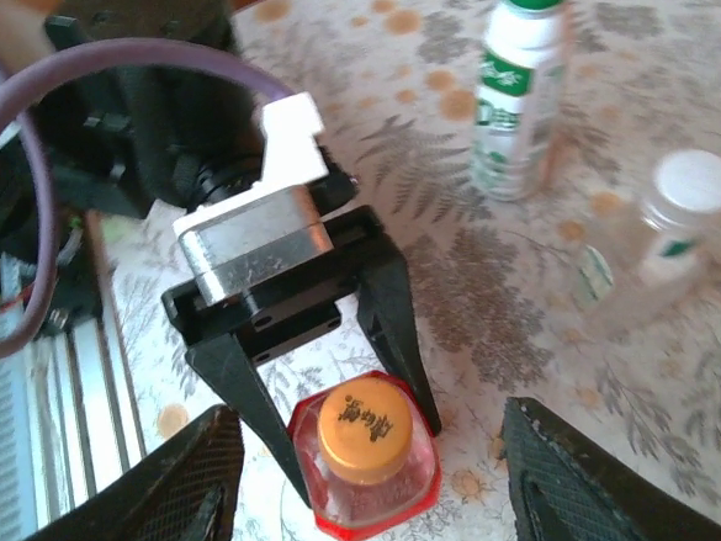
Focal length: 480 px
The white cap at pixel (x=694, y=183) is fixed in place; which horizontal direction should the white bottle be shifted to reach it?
Right.
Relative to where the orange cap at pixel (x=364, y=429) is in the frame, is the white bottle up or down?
Up.
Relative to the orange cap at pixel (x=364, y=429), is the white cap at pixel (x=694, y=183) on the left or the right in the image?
Right.
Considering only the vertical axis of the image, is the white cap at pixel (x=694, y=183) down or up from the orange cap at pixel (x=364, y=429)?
Up.
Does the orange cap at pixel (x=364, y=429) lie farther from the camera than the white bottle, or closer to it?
Closer.
